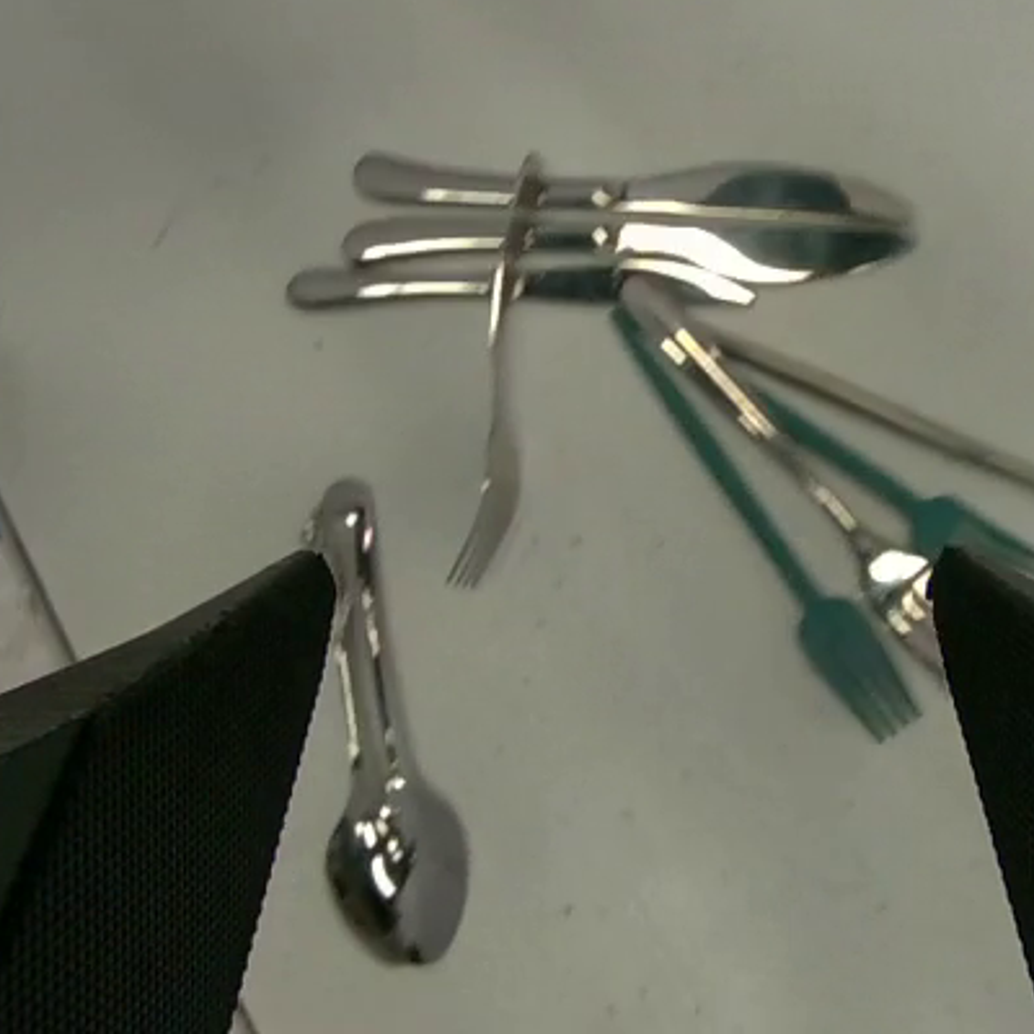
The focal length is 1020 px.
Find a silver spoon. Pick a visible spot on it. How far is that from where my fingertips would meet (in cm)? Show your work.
Where the fingertips would meet: pixel (634, 552), depth: about 14.9 cm
Silver spoon: pixel (396, 864), depth: about 34.5 cm
Ahead = object depth - fingertip depth = 34.5 - 14.9 = 19.6 cm
Right of the fingertips: about -8.3 cm
Down from the fingertips: about 13.0 cm
Straight-line distance = sqrt(ahead^2 + right^2 + down^2) = sqrt(19.6^2 + (-8.3)^2 + 13.0^2) = 24.9 cm
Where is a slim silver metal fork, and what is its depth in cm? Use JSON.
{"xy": [500, 492], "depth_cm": 37.5}
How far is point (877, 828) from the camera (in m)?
0.322
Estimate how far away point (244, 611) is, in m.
0.119
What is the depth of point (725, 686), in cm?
34.2
